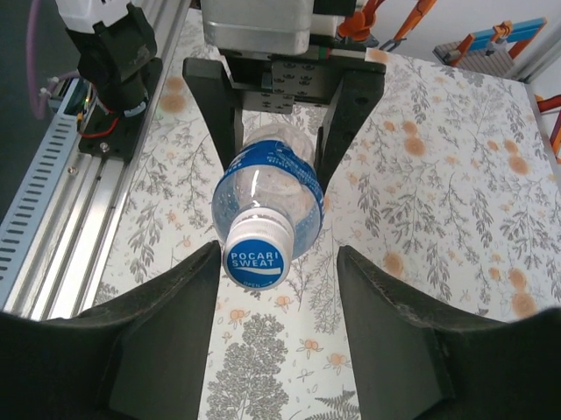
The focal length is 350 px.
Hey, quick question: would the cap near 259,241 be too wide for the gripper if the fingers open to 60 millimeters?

no

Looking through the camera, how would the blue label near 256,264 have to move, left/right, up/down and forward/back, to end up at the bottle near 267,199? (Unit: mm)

right by 4; up by 29; forward by 25

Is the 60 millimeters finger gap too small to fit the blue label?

no

